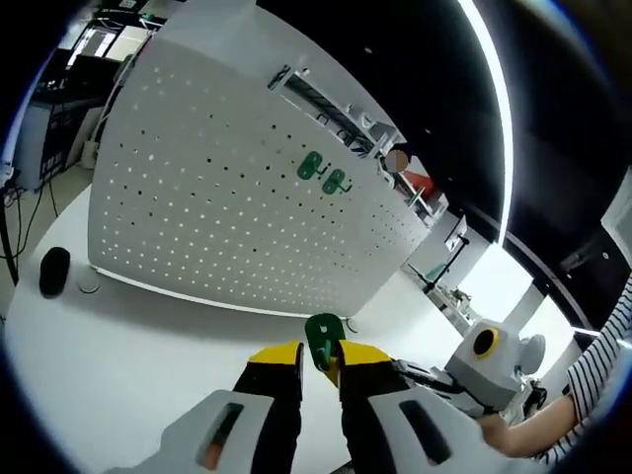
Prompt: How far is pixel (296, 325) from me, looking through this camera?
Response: 0.479 m

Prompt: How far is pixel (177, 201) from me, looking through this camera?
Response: 0.234 m

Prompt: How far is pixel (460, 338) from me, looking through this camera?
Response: 1.344 m

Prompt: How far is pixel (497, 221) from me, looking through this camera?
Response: 3.355 m

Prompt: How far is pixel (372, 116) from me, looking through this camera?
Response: 2.778 m

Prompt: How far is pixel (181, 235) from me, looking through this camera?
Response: 0.263 m

